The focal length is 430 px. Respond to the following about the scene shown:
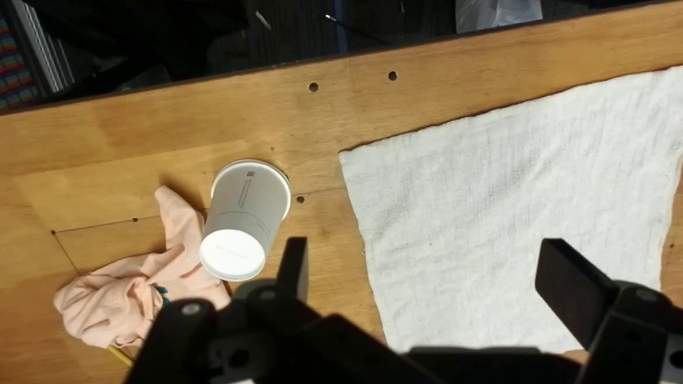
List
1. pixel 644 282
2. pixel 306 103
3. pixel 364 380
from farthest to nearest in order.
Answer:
pixel 644 282 > pixel 306 103 > pixel 364 380

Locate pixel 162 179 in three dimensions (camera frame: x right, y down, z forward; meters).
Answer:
(-0.203, -0.014, 0.489)

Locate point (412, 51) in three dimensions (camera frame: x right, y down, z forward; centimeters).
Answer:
(6.9, -13.7, 42.1)

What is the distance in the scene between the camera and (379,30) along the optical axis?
1.306 meters

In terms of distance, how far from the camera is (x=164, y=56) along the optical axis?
3.888 feet

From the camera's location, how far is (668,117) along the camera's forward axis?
0.451 metres

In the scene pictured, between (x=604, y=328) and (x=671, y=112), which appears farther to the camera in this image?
(x=671, y=112)

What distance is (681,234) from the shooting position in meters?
0.537

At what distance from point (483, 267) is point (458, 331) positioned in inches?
4.51

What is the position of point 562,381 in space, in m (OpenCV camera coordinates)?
(0.044, 0.038, 0.086)

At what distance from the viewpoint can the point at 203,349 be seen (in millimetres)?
98

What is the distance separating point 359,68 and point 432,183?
0.510ft

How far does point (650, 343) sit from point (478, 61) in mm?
380

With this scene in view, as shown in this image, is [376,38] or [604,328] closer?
[604,328]

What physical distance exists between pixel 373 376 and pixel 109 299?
50.8 cm

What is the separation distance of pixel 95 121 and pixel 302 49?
3.134 ft

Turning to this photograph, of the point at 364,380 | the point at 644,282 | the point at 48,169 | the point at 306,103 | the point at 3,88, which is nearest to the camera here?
the point at 364,380

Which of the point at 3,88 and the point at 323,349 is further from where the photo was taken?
the point at 3,88

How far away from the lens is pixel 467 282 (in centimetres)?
56.0

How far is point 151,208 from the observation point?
19.96 inches

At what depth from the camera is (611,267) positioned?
55.0 centimetres

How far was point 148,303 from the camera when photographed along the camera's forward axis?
1.757 feet

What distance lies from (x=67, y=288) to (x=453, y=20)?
1.205 m
